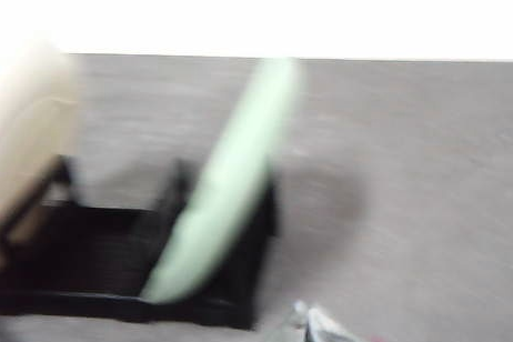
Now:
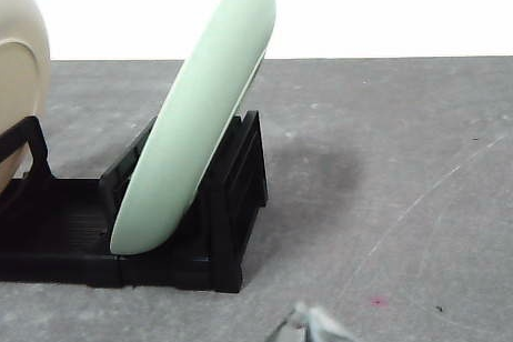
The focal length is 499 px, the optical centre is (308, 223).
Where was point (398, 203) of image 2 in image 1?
[397, 235]
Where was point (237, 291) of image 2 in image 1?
[250, 327]
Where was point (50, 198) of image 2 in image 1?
[77, 225]
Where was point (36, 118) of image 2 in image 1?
[62, 155]
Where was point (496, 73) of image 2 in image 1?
[499, 82]
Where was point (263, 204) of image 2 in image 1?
[274, 235]
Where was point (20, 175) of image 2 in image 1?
[46, 203]
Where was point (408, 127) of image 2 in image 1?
[410, 146]
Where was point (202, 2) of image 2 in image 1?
[211, 3]
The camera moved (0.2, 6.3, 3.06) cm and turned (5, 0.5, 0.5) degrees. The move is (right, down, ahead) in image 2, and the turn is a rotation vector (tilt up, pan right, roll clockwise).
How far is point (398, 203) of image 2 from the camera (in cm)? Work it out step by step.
Same point in image 1: (397, 235)
Lens distortion: small
Without the rotation = (397, 235) rotated by (-5, -0.5, -0.5) degrees = (393, 278)
Disparity in y = 278 - 203 = 75 px
Pixels from centre = 278 - 223 = 55 px
Depth = (focal length × move down - pixels from centre × move ahead) / disparity = (499 × 6.3 - 55 × 3.06) / 75 = (3143.7 - 168.3) / 75 = 2975.4 / 75 = 39.7 cm
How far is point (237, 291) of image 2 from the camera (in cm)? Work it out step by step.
Same point in image 1: (250, 327)
Lens distortion: small
Without the rotation = (250, 327) rotated by (-5, -0.5, -0.5) degrees = (245, 374)
Disparity in y = 374 - 291 = 83 px
Pixels from centre = 374 - 223 = 151 px
Depth = (focal length × move down - pixels from centre × move ahead) / disparity = (499 × 6.3 - 151 × 3.06) / 83 = (3143.7 - 462.06) / 83 = 2681.64 / 83 = 32.3 cm
